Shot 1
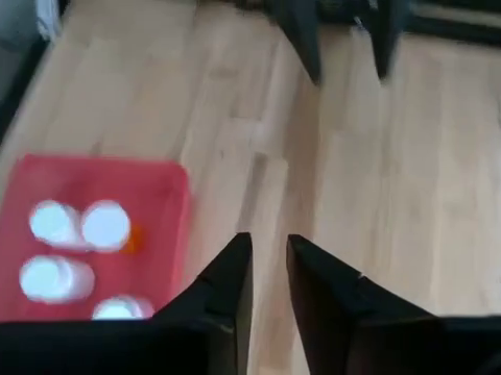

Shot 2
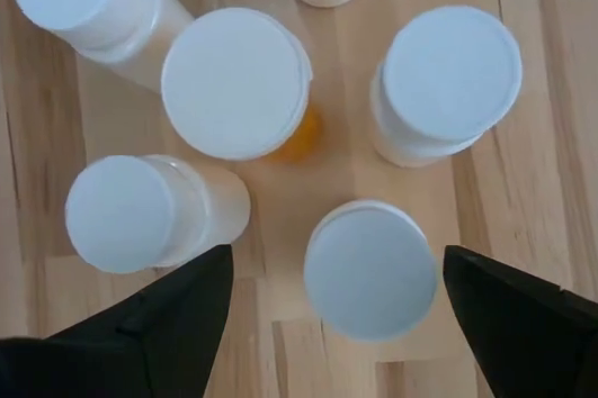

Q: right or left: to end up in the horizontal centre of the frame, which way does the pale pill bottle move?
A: left
